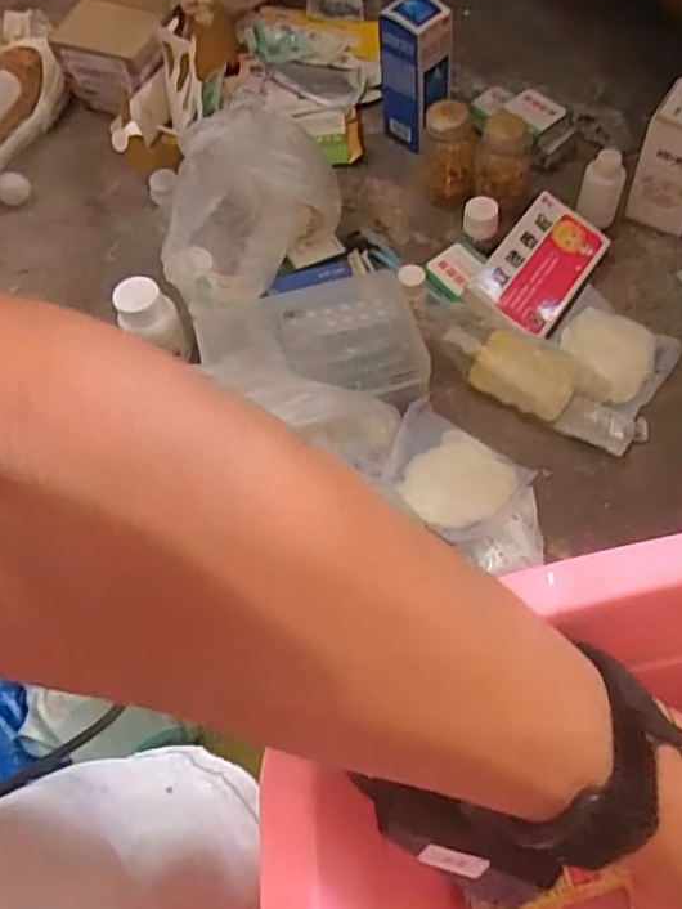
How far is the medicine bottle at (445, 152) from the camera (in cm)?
69.6
